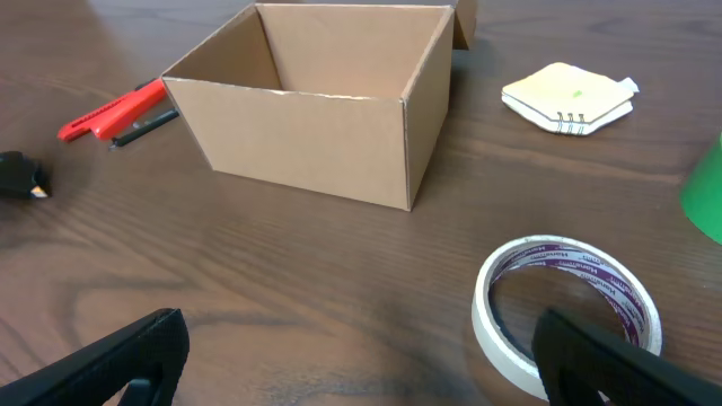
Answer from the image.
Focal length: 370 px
* **the yellow notepad L/R of the gripper:** right
* **Wrist image vertical direction from the gripper axis for the yellow notepad:** up
* **the white tape roll near (560, 253) distance from viewpoint:** 22.4 centimeters
* **fingertip approach offset of the yellow notepad:** 25.8 centimeters
* **gripper-frame vertical shift to the small brown cardboard box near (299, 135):** up 0.6 centimeters
